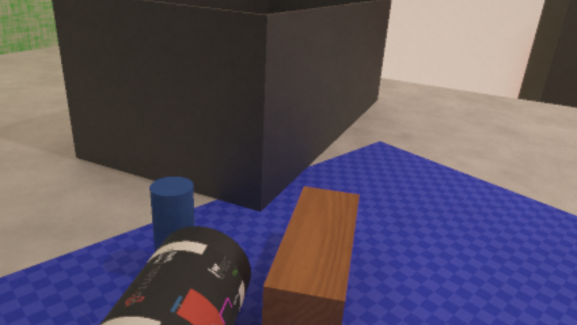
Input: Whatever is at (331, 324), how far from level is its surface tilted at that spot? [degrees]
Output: about 90°
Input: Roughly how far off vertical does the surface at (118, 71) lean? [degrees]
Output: about 0°
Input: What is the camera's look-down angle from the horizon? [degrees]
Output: about 25°
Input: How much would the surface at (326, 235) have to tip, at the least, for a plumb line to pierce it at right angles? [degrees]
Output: about 0°
